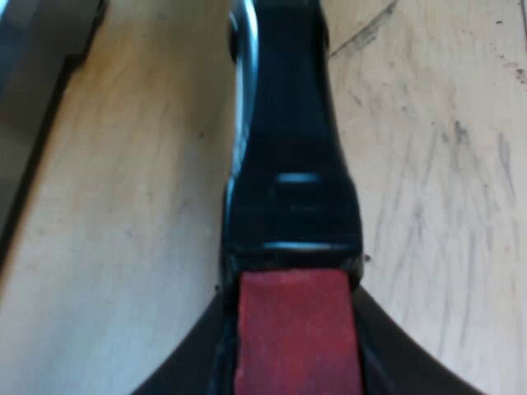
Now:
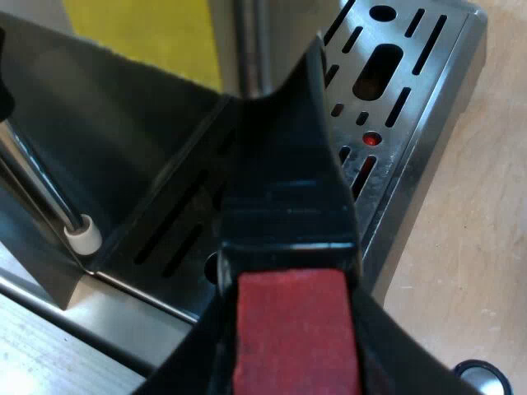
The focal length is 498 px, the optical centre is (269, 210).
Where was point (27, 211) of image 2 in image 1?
out of view
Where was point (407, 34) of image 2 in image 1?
out of view
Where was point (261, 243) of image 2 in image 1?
moved
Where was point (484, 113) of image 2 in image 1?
[131, 40]
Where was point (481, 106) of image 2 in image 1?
[127, 32]
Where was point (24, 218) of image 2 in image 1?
out of view
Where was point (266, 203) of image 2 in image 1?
moved
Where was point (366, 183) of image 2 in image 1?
out of view
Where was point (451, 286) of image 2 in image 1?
[93, 302]
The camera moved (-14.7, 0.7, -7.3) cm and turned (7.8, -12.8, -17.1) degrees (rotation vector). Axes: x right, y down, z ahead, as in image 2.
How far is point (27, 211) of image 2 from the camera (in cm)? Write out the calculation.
Same point in image 1: out of view, so can't triangulate
Depth by eye ~ 19.2 cm
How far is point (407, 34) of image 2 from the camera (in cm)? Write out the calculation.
Same point in image 1: out of view, so can't triangulate
Depth by eye ~ 34.0 cm
